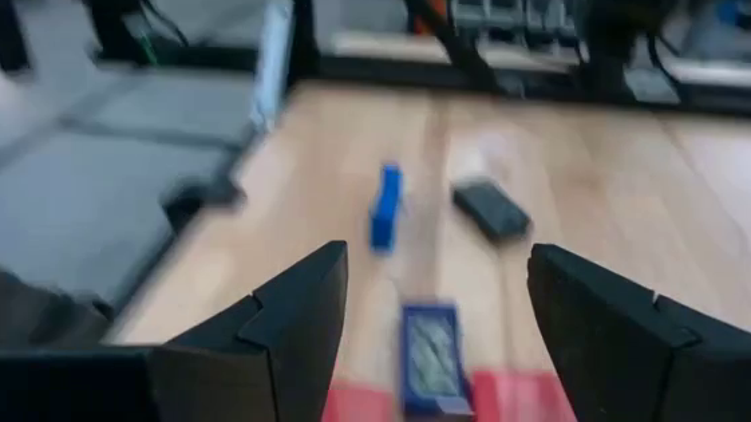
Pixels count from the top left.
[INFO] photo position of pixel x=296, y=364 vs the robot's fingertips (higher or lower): lower
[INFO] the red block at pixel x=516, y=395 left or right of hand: right
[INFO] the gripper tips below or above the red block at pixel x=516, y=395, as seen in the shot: above
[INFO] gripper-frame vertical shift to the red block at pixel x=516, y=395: 10.9 centimetres down
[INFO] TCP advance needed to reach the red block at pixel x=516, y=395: 6.0 centimetres
